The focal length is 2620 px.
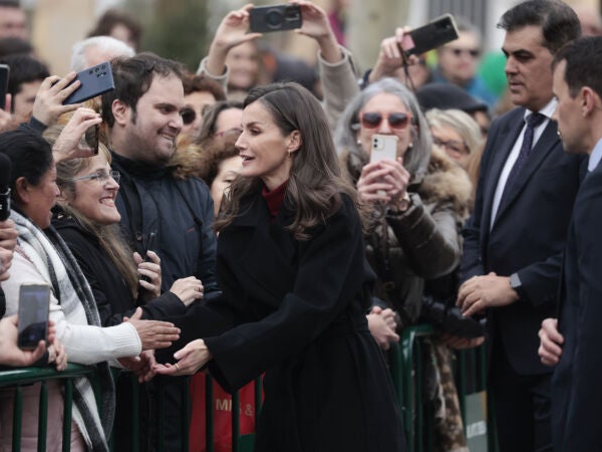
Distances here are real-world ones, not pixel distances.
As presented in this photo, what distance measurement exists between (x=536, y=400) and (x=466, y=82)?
12228 mm

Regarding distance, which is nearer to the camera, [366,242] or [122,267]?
[122,267]

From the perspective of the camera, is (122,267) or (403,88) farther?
(403,88)

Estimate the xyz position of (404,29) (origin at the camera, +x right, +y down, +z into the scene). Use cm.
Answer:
(61, -115, 1540)

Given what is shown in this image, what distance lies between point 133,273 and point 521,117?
108 inches

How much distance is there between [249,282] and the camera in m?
10.1

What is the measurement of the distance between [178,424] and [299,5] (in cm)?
478

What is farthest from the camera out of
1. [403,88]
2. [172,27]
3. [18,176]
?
[172,27]

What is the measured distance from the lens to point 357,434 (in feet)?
32.5

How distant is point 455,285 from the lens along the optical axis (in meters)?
13.6

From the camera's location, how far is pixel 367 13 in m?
28.5

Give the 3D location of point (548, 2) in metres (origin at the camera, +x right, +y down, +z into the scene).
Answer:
(1.18, -1.06, 12.48)

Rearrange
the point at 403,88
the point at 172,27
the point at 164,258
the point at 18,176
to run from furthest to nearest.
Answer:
the point at 172,27 > the point at 403,88 > the point at 164,258 > the point at 18,176

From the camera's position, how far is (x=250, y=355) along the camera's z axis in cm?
971

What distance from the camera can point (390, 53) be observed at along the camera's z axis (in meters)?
15.4

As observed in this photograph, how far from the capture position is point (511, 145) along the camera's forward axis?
40.8ft

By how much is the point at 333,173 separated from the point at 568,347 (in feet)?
4.07

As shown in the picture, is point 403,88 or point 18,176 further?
point 403,88

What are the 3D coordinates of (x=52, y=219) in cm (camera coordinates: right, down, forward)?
(-100, -3, 1058)

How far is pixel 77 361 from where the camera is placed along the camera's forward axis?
9.51 meters

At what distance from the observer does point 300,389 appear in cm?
1008

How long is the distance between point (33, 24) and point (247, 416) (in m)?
46.3

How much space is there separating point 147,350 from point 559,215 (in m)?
2.57
